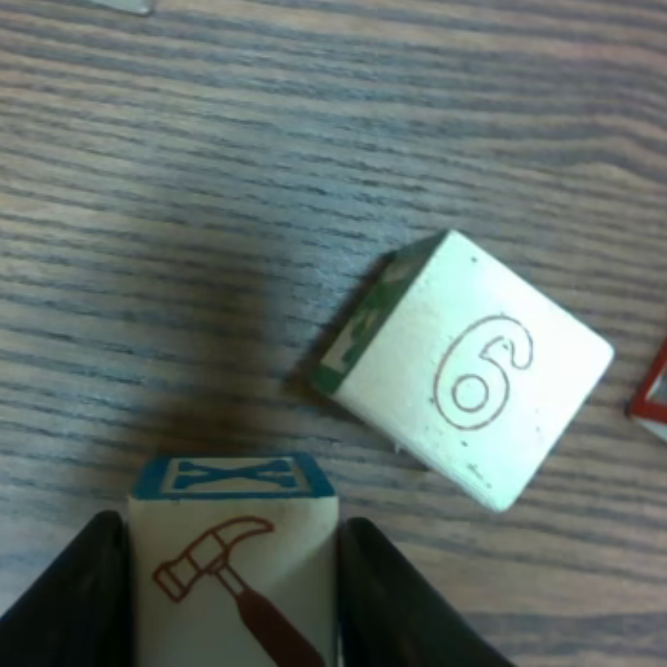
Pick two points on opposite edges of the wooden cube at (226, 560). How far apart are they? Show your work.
Actual size ≈ 2.7 cm
Opposite edges: (133, 560), (334, 560)
Size in pixels = 334 − 133 = 201 px
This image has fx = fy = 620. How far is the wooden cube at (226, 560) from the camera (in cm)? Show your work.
Distance = focal length × actual size / size in pixels = 620 × 2.7 / 201 = 8.3 cm
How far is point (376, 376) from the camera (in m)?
0.086
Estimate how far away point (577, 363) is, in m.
0.087
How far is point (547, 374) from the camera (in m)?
0.087
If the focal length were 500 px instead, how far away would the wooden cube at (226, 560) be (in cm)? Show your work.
Distance = focal length × actual size / size in pixels = 500 × 2.7 / 201 = 6.7 cm
